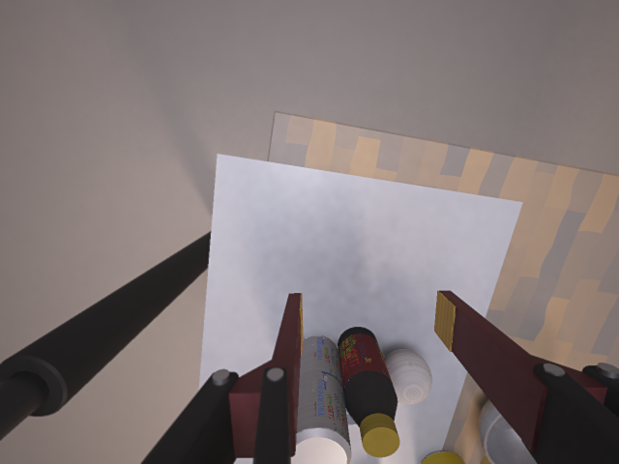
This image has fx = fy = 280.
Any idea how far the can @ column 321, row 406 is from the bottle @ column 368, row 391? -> 1.7 inches
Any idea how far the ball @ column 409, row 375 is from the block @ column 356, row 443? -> 5.6 inches
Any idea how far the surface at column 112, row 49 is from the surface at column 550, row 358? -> 58.6 inches
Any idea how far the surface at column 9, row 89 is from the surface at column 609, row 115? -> 89.6 inches
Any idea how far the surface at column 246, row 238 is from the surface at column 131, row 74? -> 44.3 inches
